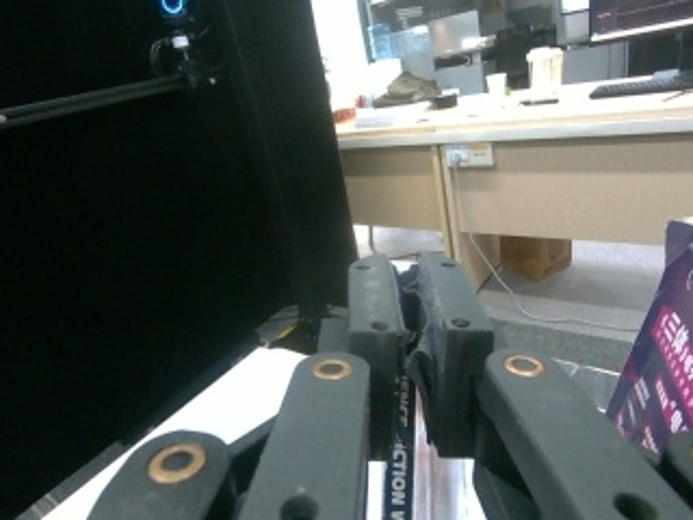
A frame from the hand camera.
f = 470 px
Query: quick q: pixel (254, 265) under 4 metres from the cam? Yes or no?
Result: Yes.
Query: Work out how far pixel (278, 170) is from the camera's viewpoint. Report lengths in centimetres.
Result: Around 157.9 centimetres.
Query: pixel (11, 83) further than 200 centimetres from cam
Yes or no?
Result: No.
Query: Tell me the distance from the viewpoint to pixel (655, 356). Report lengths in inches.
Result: Around 11.6 inches.
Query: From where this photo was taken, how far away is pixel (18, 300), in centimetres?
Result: Around 115.0 centimetres.
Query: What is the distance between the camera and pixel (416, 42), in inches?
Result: Around 180.7 inches.
